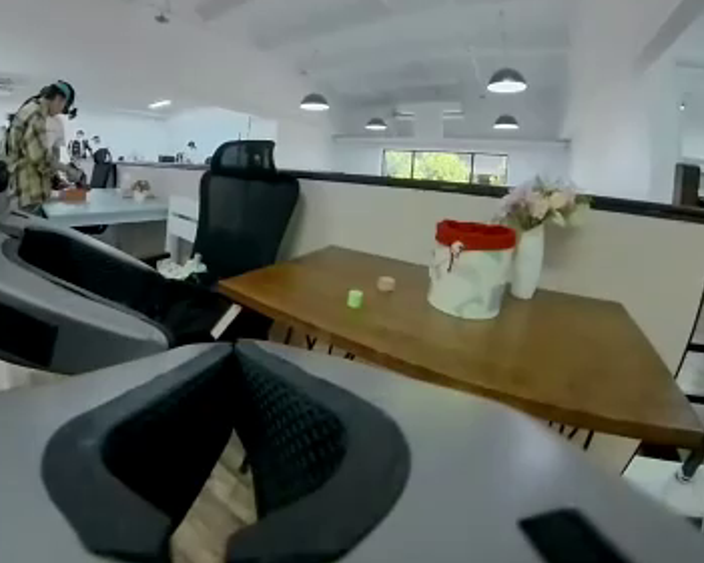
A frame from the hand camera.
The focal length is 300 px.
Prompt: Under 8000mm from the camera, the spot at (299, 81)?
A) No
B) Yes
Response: B) Yes

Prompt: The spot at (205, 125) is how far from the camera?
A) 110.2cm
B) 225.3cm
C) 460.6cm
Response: C) 460.6cm

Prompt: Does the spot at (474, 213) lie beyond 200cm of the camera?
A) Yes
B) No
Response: B) No

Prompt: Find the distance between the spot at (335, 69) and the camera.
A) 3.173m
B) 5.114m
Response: B) 5.114m

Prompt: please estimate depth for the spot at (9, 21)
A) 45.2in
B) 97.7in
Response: A) 45.2in

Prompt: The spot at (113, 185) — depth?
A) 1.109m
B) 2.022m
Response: B) 2.022m

